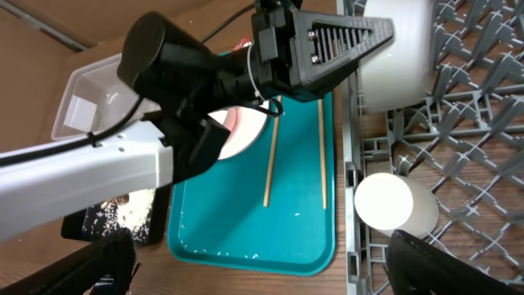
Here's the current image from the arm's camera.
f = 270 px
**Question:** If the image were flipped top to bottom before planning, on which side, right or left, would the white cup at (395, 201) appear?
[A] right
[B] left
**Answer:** A

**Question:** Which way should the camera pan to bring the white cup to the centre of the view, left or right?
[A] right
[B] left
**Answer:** A

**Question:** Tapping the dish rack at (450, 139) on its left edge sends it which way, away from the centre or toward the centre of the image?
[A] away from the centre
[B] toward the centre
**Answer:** A

